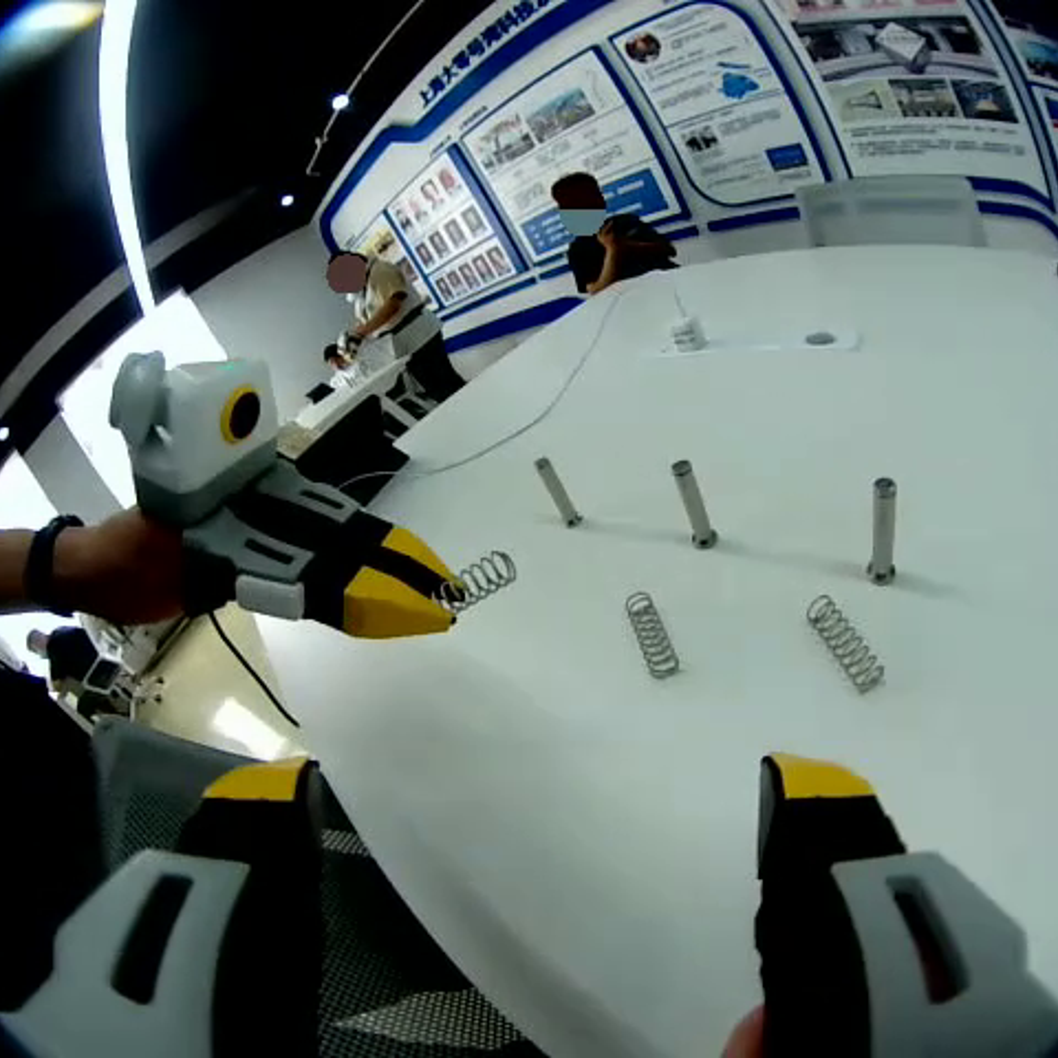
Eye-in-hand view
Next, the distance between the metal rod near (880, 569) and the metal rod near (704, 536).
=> 111 mm
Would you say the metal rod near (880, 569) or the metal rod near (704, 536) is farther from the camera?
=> the metal rod near (704, 536)
